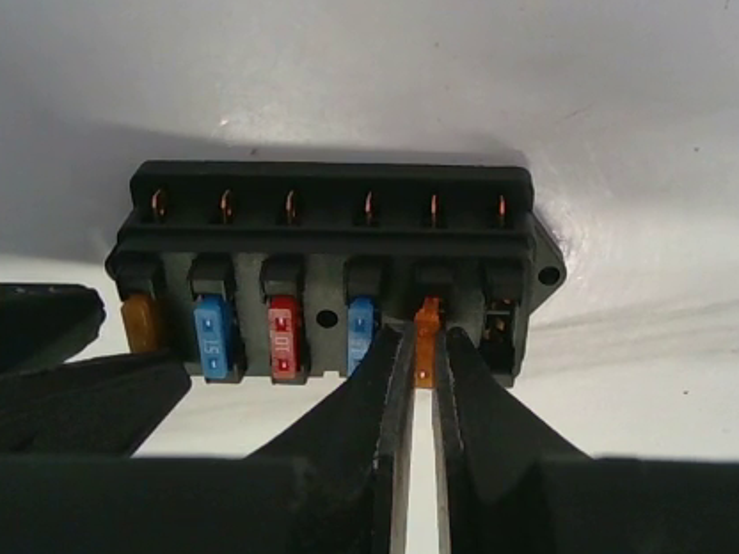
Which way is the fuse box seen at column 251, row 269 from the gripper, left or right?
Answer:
left
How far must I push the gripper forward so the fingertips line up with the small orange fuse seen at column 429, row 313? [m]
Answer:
0.005 m
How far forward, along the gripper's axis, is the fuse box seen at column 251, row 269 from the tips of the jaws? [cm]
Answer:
1.5 cm
